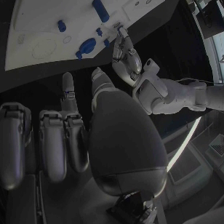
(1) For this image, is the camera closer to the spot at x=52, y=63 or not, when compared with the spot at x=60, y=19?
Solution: no
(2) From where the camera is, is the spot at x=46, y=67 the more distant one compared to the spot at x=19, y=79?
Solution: yes
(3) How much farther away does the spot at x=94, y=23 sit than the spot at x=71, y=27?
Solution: approximately 4.3 centimetres
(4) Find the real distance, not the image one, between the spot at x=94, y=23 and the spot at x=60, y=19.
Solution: approximately 10.6 centimetres
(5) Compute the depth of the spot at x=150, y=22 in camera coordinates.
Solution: approximately 42.5 centimetres
